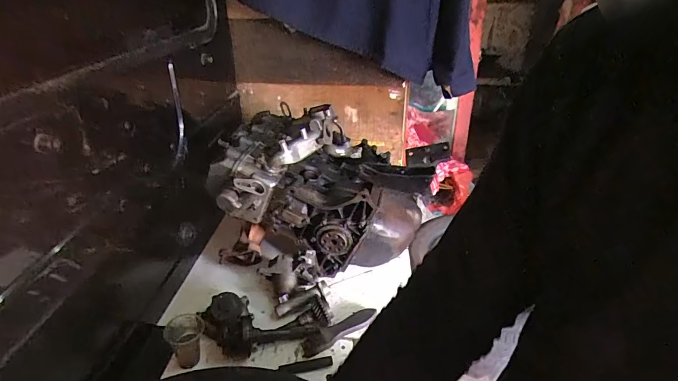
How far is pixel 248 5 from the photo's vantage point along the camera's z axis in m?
0.950

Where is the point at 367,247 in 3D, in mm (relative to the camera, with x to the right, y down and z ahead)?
(66, 130, 878)

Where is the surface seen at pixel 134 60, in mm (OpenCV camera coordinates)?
(-429, -272, 805)

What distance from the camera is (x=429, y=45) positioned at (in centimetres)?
109.1

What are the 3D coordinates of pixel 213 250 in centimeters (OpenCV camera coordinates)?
(-36.6, 17.6, 112.0)

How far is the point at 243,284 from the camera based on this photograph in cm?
93.4

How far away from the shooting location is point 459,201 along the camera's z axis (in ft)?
6.837

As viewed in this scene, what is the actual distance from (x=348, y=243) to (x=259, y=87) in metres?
0.589

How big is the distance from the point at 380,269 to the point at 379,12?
2.219 feet

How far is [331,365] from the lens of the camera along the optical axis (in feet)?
2.451

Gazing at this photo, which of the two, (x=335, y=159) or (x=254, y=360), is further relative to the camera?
(x=335, y=159)

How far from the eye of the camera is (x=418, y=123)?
2.476 meters

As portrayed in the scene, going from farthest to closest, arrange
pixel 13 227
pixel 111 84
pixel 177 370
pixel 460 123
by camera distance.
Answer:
pixel 460 123 → pixel 13 227 → pixel 111 84 → pixel 177 370

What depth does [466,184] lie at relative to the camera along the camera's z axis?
2148 millimetres

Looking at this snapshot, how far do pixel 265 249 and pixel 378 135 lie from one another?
1.615 ft

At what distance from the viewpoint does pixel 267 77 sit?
4.193ft

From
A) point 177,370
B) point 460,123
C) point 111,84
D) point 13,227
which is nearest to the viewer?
point 177,370

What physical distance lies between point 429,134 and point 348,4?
164.5cm

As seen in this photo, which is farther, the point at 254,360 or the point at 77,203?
the point at 77,203

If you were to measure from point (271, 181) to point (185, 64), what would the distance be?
43.7 centimetres

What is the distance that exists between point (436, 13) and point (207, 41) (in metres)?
0.608

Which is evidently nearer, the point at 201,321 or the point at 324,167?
the point at 201,321

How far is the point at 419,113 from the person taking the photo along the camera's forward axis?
2.470m
